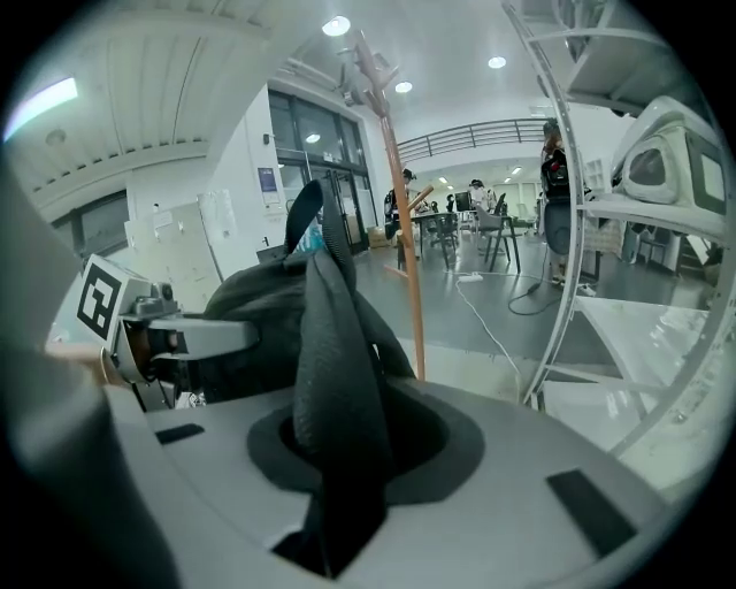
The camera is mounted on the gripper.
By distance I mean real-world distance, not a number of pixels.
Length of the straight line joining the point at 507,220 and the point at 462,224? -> 2.95 m
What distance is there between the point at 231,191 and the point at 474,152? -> 6.24 m
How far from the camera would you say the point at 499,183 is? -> 3.97 m
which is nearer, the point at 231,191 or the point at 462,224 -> the point at 231,191
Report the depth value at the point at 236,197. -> 2.04 m
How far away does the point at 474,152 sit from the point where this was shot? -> 3.91 m
